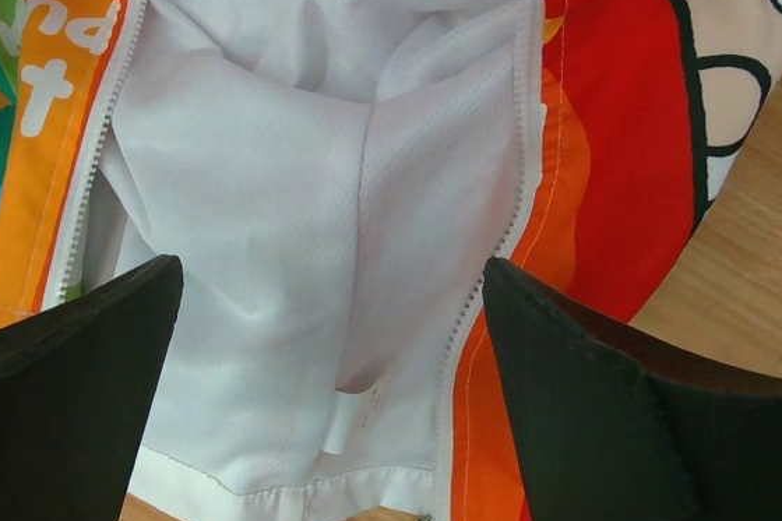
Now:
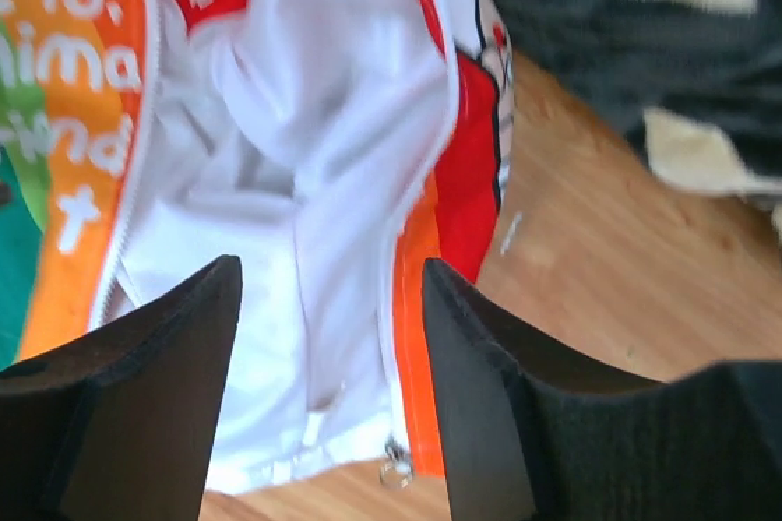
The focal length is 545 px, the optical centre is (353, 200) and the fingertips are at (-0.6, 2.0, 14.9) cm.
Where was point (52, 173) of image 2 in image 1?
[21, 47]
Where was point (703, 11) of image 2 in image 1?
out of view
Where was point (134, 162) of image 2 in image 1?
[121, 41]
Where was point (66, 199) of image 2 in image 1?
[32, 70]
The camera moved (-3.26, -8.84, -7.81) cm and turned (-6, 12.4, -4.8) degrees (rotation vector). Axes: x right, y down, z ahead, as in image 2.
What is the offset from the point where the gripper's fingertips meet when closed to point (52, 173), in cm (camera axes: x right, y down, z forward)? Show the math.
Same point in image 1: (21, 47)
Lens distortion: small
With the camera's turn undone = (21, 47) rotated by (6, -12.4, 4.8) degrees = (-168, -92)
Shift in y = -92 - 173 = -265 px
Pixels from centre = -92 - 200 = -292 px
Depth = (focal length × move down - pixels from centre × move ahead) / shift = (545 × (-8.84) - (-292) × (-7.81)) / (-265) = (-4817.8 - 2280.52) / (-265) = -7098.32 / (-265) = 26.8 cm
Right of the camera ≈ -15.0 cm
Down from the camera ≈ -1.3 cm
Offset = (right, down, depth) - fingertips = (-15.0, -1.3, 26.8) - (-0.6, 2.0, 14.9) = (-14.4, -3.3, 11.9) cm
Is that point where the fingertips would close? no
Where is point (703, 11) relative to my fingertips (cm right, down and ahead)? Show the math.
Same point in image 1: out of view, so can't triangulate
Depth by eye ≈ 18.1 cm
Right of the camera ≈ 11.8 cm
Down from the camera ≈ -6.4 cm
Offset = (right, down, depth) - fingertips = (11.8, -6.4, 18.1) - (-0.6, 2.0, 14.9) = (12.4, -8.4, 3.2) cm
Is that point where the fingertips would close? no
